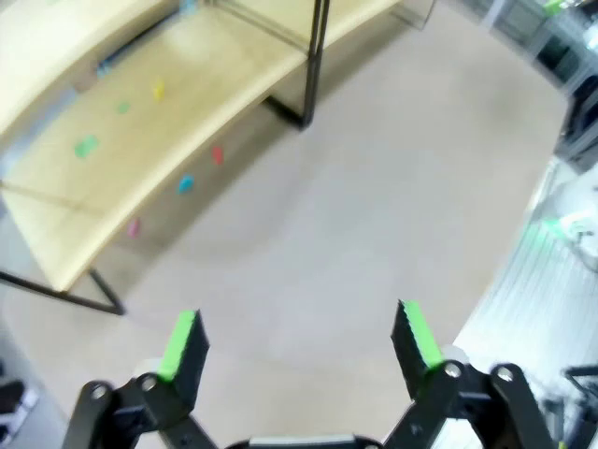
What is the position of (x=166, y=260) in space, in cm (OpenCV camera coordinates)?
(-19.3, 4.5, 46.6)

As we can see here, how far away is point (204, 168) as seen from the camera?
513mm

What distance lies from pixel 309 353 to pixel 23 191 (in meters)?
0.428

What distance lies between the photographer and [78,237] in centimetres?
30.3

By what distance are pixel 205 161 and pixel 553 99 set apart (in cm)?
80.9

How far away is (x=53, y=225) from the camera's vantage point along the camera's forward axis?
0.998 ft

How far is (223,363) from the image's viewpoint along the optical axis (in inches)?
16.78

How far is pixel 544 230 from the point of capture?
2.186ft

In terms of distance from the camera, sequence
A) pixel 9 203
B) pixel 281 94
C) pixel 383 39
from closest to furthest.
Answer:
1. pixel 9 203
2. pixel 281 94
3. pixel 383 39

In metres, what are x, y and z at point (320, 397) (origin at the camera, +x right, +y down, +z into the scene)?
(0.028, 0.225, 0.418)

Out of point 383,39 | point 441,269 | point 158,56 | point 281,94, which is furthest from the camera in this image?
point 383,39

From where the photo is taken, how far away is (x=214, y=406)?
1.332 ft

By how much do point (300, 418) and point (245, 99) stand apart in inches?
16.00

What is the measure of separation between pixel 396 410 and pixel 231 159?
448 millimetres

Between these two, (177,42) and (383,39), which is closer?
(177,42)

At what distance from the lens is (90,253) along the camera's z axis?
29.9 cm

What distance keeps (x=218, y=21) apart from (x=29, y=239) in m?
0.372

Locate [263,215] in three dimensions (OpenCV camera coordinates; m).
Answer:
(-0.054, -0.020, 0.494)

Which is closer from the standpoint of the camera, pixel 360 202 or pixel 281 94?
pixel 360 202

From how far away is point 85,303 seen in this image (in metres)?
0.330

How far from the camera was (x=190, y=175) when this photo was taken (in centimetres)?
50.9

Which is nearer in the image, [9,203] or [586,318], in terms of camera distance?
[9,203]

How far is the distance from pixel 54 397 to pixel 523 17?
11.772ft
